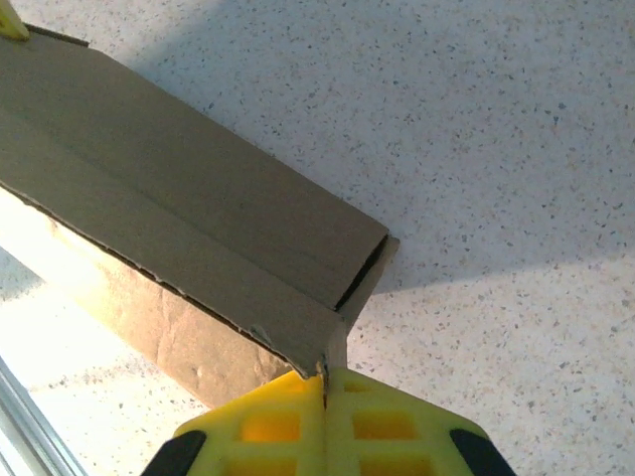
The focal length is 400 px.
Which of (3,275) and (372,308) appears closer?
(372,308)

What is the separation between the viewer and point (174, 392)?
12.15 inches

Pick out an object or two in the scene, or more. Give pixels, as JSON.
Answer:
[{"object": "box", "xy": [189, 227]}]

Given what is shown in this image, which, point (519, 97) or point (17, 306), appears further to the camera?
point (17, 306)

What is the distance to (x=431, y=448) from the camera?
0.058 metres

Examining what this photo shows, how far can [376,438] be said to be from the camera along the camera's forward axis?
7.2cm

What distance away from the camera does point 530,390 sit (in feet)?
0.800

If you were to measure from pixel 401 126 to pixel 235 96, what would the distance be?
135mm

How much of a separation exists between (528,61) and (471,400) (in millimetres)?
227

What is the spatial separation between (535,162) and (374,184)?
10.6cm

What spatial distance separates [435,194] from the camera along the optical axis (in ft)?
0.885

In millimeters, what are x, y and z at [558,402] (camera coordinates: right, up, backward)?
(149, -102, -239)

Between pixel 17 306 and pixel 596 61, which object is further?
pixel 17 306

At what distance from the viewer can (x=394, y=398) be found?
0.240 ft

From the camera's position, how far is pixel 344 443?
6.2 centimetres

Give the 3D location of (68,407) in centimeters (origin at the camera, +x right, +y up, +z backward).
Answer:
(-21.3, -14.5, -33.4)

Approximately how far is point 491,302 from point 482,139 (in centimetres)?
10.9

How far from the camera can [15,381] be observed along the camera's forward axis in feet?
1.151
